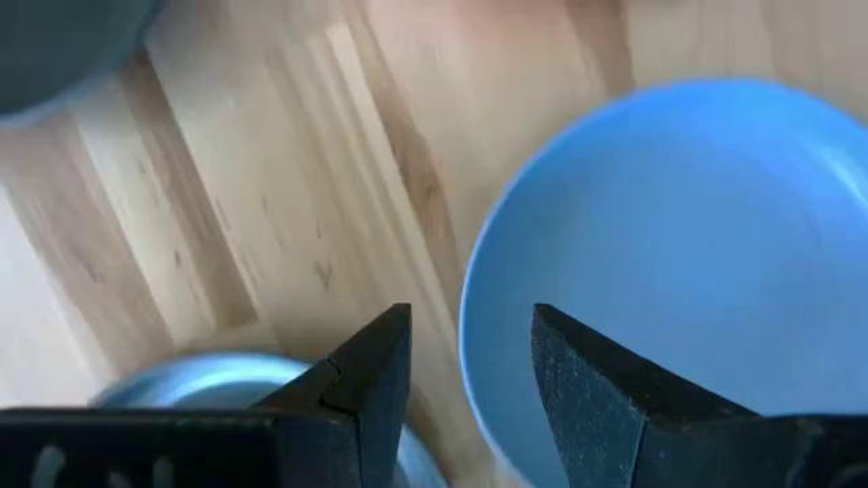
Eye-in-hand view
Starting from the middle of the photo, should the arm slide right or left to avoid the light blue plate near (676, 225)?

left

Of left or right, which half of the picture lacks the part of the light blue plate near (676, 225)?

left

